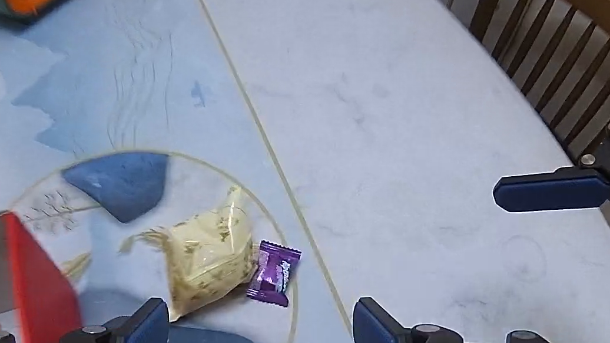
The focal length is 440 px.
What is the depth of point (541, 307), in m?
0.297
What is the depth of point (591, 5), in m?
0.637
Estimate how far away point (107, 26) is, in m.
0.454
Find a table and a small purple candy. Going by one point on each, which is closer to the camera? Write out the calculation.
Table: pixel (384, 91), depth: about 41.5 cm
Small purple candy: pixel (272, 273), depth: about 29.5 cm
Compare the depths: 29.5 < 41.5
Closer to the camera: small purple candy
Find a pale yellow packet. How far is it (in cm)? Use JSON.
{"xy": [209, 260], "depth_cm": 26.1}
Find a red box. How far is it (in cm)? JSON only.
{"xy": [42, 297], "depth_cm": 20.5}
